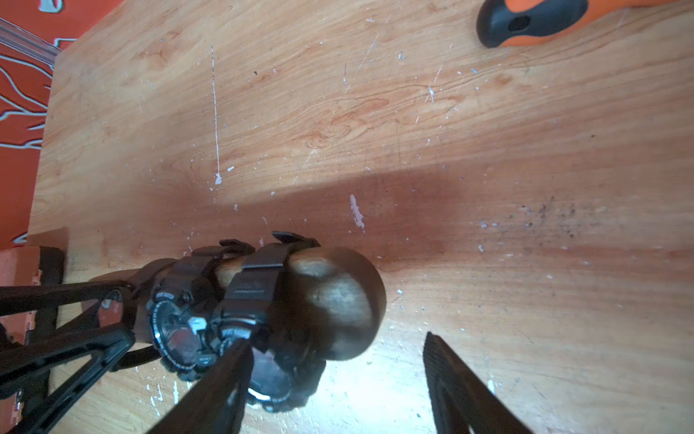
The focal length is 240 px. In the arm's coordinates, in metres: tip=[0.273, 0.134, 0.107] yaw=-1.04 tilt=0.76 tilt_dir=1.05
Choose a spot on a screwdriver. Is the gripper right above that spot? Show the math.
Screwdriver: at (517, 23)
Spot straight below the gripper: (353, 340)
Error right in the picture ≈ 0.085 m
Error up in the picture ≈ 0.167 m
Picture right, in the arm's axes = (cos(yaw), sin(yaw)) = (cos(-1.04), sin(-1.04)) = (0.506, -0.862)
Picture up, in the arm's axes = (-sin(yaw), cos(yaw)) = (0.862, 0.506)
Move = error right × picture right + error up × picture up = 0.085 × (0.506, -0.862) + 0.167 × (0.862, 0.506) = (0.187, 0.011) m
Goal = tip + move = (0.273, 0.134) + (0.187, 0.011) = (0.460, 0.145) m
Length of the move = √(0.187² + 0.011²) = 0.187 m
Lined up (within 0.02 m)? 0.187 ≥ 0.02, so no
